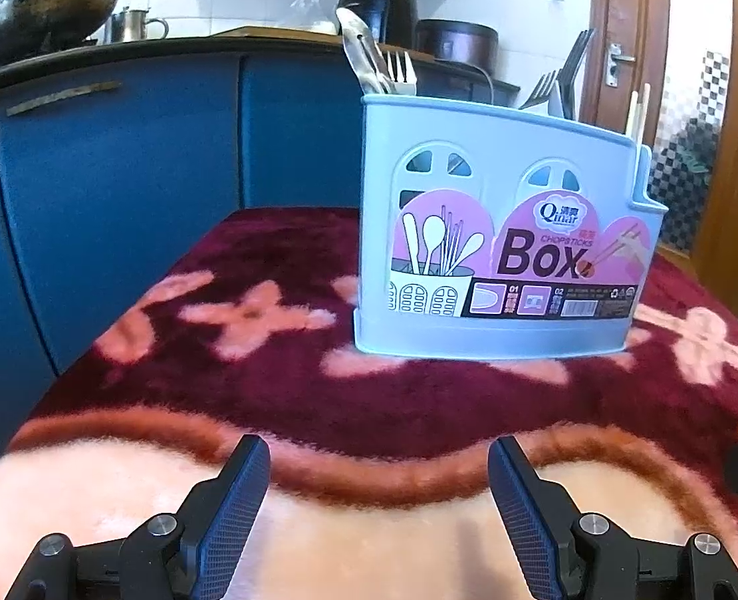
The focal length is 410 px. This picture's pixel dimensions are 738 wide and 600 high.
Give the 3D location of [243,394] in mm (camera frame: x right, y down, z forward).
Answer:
(-61, 44, 187)

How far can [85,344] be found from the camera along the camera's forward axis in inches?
19.38

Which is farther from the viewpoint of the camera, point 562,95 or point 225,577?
point 562,95

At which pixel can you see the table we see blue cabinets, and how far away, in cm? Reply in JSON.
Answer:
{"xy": [92, 179], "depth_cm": 43.2}

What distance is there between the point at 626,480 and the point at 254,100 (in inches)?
26.71

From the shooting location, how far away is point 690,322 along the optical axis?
28.3cm

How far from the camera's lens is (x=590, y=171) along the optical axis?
0.603ft

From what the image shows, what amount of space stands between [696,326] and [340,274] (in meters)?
0.313

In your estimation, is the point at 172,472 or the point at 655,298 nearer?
the point at 172,472

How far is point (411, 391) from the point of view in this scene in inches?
7.73

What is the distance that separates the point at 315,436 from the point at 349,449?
0.64 inches

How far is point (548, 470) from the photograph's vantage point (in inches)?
5.91

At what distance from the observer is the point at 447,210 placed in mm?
194

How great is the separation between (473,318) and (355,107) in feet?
2.323

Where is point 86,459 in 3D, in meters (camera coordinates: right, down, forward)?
(-0.123, 0.065, 0.136)

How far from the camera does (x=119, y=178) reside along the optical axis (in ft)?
1.527

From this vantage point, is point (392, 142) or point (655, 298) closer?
point (392, 142)

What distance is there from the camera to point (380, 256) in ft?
0.688
